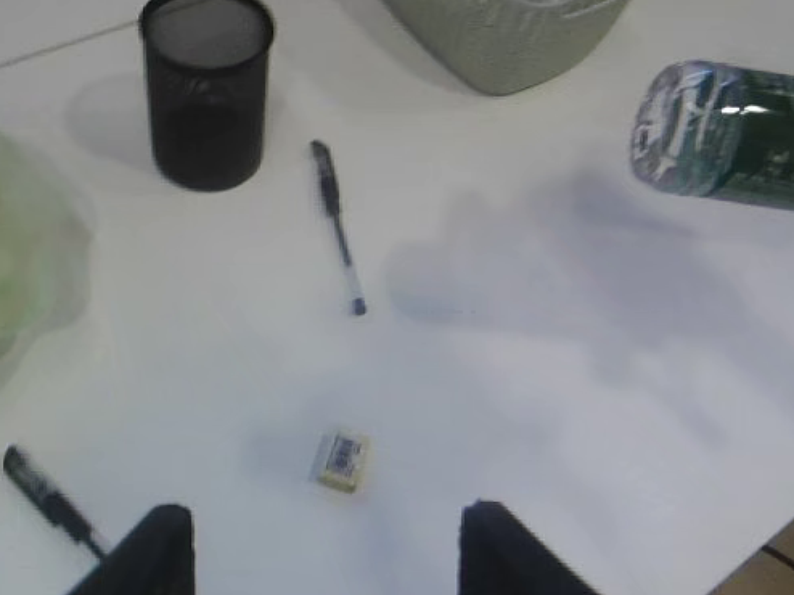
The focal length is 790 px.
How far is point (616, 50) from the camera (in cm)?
67.8
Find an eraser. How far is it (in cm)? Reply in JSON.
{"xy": [341, 459], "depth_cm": 45.1}
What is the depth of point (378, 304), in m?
0.522
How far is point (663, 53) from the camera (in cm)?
68.1
